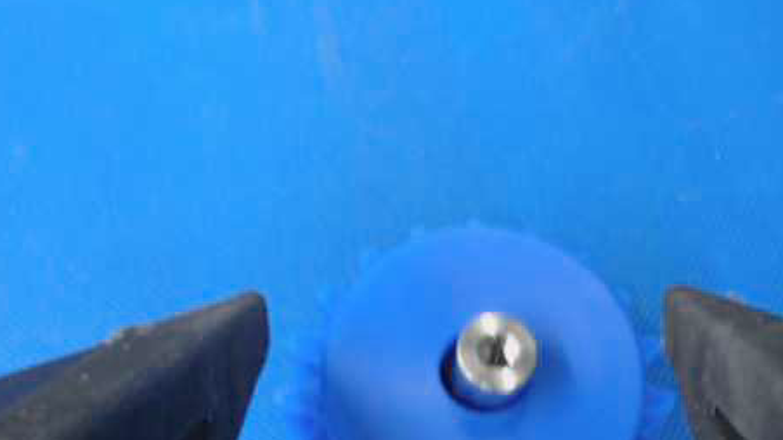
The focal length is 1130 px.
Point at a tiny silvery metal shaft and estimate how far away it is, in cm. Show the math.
Pixel: (498, 347)
Endpoints: (471, 405), (514, 319)
Span in the image = √((514 - 471)² + (405 - 319)²) = 96 px
Actual span ≈ 1.4 cm
Distance from the camera = focal length × actual span / span in the image = 1130 × 1.4 / 96 = 16.5 cm
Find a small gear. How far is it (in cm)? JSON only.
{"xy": [477, 416], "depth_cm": 16.5}
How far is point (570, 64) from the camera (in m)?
0.245
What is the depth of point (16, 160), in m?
0.226
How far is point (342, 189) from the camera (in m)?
0.228
